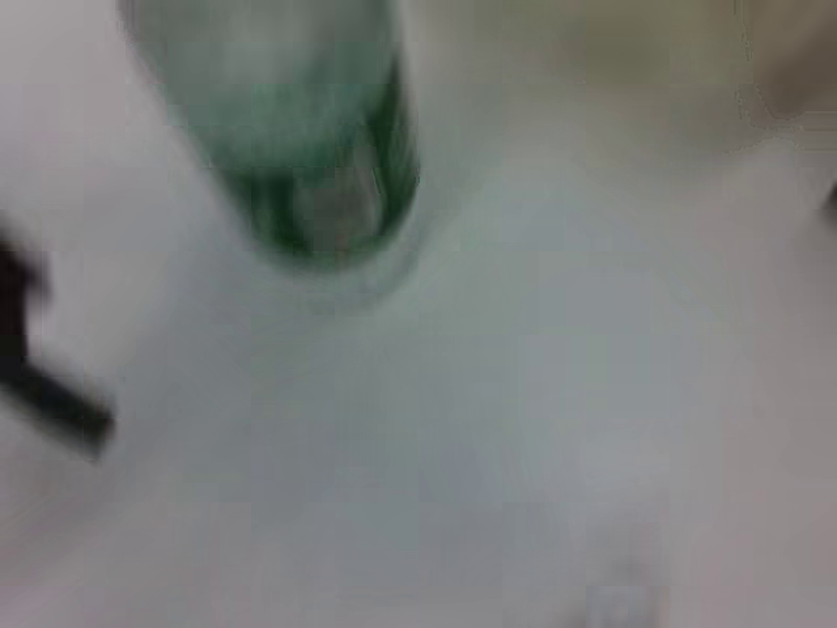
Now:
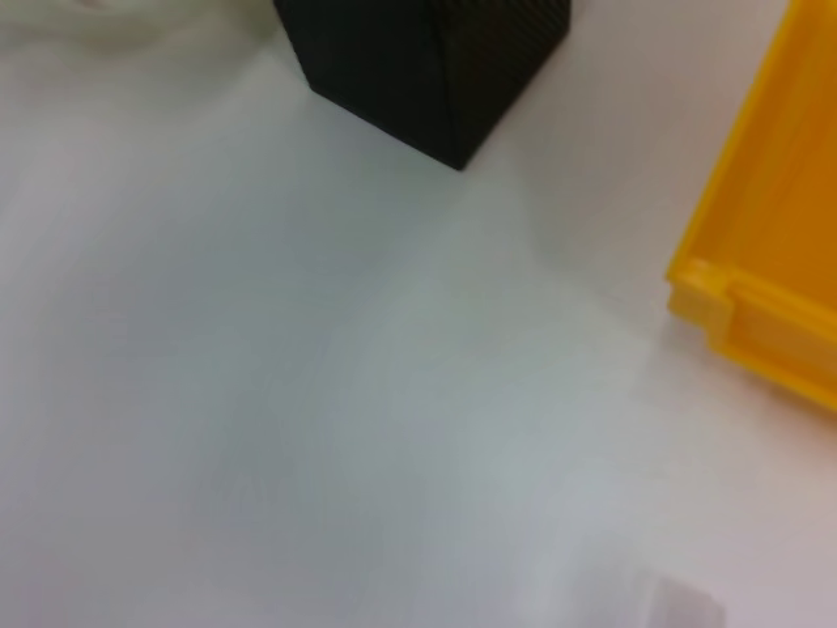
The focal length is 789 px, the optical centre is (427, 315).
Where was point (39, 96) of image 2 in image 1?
[515, 83]
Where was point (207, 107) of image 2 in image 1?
[714, 163]
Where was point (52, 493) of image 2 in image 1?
[462, 556]
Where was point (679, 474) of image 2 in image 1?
out of view
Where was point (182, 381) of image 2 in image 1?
[636, 482]
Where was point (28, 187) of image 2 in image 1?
[486, 185]
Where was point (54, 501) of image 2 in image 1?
[462, 567]
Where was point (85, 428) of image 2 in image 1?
[512, 493]
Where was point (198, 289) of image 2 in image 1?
[670, 377]
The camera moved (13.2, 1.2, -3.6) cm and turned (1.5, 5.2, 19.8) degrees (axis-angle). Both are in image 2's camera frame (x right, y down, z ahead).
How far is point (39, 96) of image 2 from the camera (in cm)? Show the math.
In image 1: (515, 83)
Lens distortion: small
Corrected for the turn = (515, 83) rotated by (-1.5, -5.2, -19.8) degrees = (365, 101)
Disparity in x = 365 − 39 = 326 px
Pixels from centre = 365 − 427 = -62 px
Depth = (focal length × move right − pixels from centre × move ahead) / disparity = (789 × 13.2 − (-62) × (-3.6)) / 326 = (10414.8 − 223.2) / 326 = 10191.6 / 326 = 31.3 cm
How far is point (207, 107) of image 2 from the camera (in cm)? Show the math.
In image 1: (714, 163)
Lens distortion: small
Corrected for the turn = (714, 163) rotated by (-1.5, -5.2, -19.8) degrees = (573, 114)
Disparity in x = 573 − 207 = 366 px
Pixels from centre = 573 − 427 = 146 px
Depth = (focal length × move right − pixels from centre × move ahead) / disparity = (789 × 13.2 − 146 × (-3.6)) / 366 = (10414.8 − (-525.6)) / 366 = 10940.4 / 366 = 29.9 cm
